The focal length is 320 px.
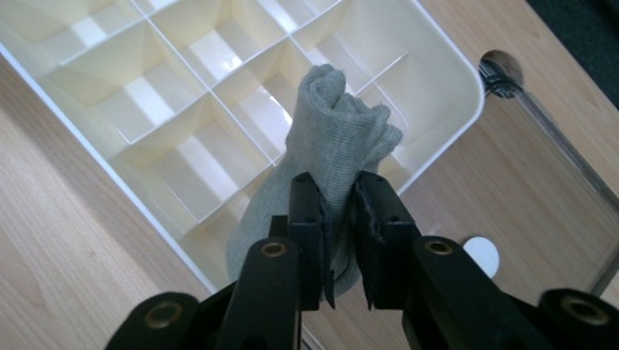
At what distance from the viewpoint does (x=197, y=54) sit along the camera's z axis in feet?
0.781

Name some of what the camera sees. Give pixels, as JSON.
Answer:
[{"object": "rolled grey sock", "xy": [333, 146]}, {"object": "clear lid", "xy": [562, 137]}]

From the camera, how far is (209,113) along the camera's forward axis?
0.217 metres

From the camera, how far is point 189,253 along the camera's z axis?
15.1 centimetres

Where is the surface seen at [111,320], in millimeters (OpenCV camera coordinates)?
(-124, 92, 199)

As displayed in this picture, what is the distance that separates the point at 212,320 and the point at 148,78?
214 mm

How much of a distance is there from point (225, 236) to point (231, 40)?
0.150m

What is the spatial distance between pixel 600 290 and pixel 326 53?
31.6cm

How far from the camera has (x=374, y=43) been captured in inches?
9.52

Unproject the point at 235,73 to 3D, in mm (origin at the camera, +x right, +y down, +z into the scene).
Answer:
(-47, -65, 204)

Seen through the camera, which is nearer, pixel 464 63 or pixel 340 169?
pixel 340 169

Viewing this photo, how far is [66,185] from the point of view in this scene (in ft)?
0.677

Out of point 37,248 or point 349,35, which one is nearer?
point 37,248

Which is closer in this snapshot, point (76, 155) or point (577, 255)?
point (76, 155)

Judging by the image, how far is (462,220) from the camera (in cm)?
26.3

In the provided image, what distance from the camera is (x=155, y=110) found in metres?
0.224

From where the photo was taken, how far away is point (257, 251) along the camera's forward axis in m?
0.067

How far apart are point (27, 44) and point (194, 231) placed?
17.4 centimetres
